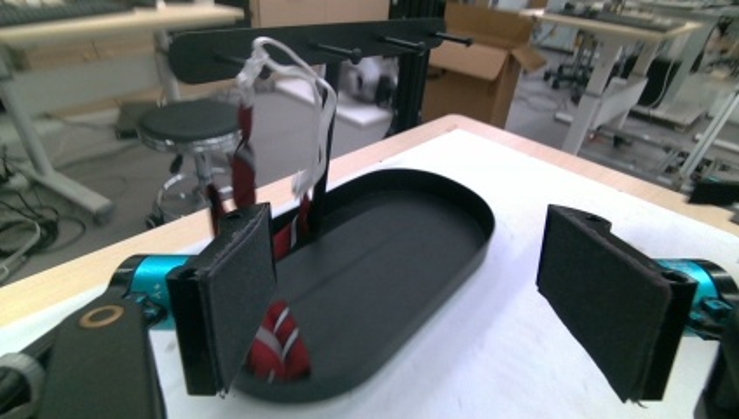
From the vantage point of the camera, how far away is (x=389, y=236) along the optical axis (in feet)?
1.25

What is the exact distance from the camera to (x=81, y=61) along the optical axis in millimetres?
1480

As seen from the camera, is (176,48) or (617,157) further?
(617,157)

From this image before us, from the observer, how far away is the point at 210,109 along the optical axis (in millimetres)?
1182

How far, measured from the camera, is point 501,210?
437mm

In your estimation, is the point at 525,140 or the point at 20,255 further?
the point at 20,255

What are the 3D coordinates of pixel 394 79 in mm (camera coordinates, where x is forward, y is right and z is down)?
(2470, 163, -849)

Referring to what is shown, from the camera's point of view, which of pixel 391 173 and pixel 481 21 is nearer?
pixel 391 173

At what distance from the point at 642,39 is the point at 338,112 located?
1547mm

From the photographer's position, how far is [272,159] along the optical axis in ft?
6.13

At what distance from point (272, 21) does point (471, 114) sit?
62.82 inches

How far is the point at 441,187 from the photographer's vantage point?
0.42 m

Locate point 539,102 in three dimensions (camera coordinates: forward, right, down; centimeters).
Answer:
(298.9, 134.6, -85.1)

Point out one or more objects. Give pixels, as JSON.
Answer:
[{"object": "red striped tie", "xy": [274, 344]}, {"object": "white strap", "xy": [316, 152]}]

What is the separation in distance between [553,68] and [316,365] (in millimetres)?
4273

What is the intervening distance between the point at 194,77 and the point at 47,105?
66.16 inches

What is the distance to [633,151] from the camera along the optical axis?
2249 mm

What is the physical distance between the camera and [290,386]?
220 millimetres
